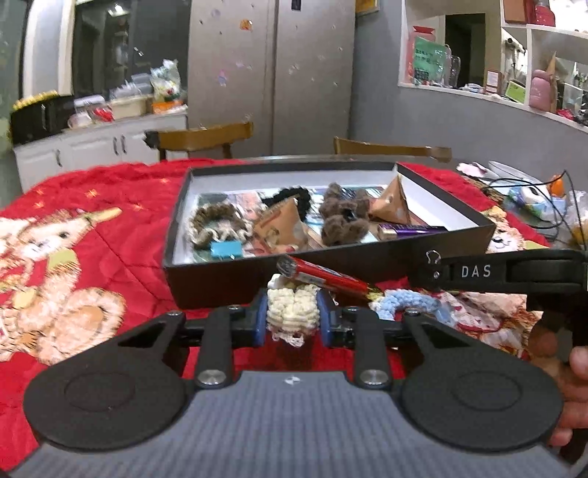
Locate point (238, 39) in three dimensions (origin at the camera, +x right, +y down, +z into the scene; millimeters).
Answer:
(-284, -985, 1130)

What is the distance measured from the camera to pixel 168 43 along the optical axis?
1.600 meters

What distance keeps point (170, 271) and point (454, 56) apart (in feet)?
4.768

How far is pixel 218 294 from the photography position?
0.624ft

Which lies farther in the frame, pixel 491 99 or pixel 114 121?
pixel 114 121

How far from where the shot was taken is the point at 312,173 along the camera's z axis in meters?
0.398

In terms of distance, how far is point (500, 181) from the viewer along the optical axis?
1.973ft

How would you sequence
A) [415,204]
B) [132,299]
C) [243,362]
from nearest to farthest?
[243,362] → [132,299] → [415,204]

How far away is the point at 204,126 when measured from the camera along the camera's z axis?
4.251ft

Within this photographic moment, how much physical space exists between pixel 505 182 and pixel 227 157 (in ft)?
3.543

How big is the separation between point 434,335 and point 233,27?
59.75 inches

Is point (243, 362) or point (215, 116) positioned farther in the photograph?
point (215, 116)

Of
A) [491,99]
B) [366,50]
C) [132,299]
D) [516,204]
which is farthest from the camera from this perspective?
[366,50]

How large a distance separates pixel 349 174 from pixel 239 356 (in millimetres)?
327

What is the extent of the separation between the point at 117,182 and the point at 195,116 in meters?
0.998

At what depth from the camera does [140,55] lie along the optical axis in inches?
61.87

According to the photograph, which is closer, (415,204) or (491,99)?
(415,204)

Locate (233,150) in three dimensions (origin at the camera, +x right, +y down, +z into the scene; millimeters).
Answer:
(-326, -440, 1413)

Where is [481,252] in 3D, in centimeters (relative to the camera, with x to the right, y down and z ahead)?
(21.6, 2.3, 26.2)

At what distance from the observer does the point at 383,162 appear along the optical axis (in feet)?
1.397

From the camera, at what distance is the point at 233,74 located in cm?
121.6

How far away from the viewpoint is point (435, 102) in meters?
1.024

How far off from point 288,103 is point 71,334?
4.847 ft
